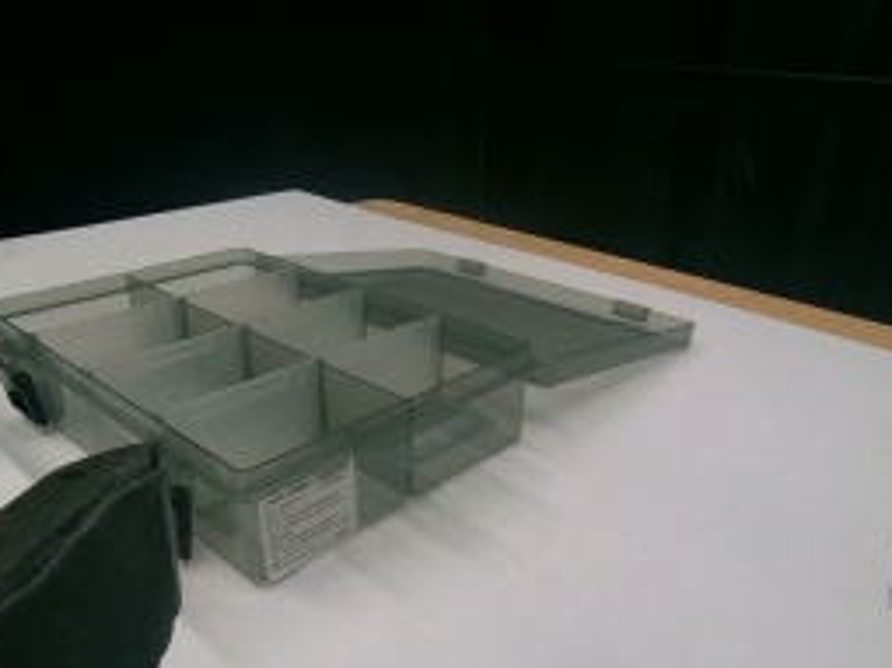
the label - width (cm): 3.2
